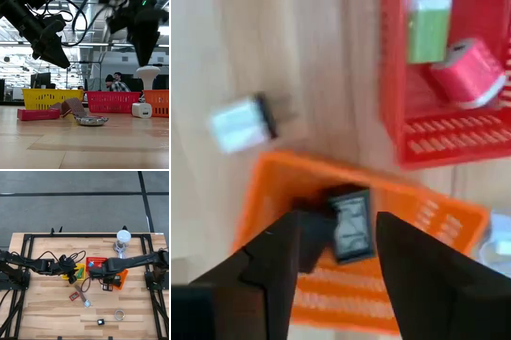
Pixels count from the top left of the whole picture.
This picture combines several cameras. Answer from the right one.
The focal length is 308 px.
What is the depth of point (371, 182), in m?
0.172
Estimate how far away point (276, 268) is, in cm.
6.8
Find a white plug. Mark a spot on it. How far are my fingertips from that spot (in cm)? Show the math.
Where the fingertips would meet: pixel (339, 223), depth ~ 10.9 cm
White plug: pixel (243, 120), depth ~ 17.9 cm
Forward = object depth - fingertip depth = 17.9 - 10.9 = 7.0 cm
Right of the fingertips ~ -4.9 cm
Down from the fingertips ~ -4.8 cm
Straight-line distance = sqrt(forward**2 + right**2 + down**2) = sqrt(7.0**2 + (-4.9)**2 + (-4.8)**2) = 9.8 cm
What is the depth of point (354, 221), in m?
0.228
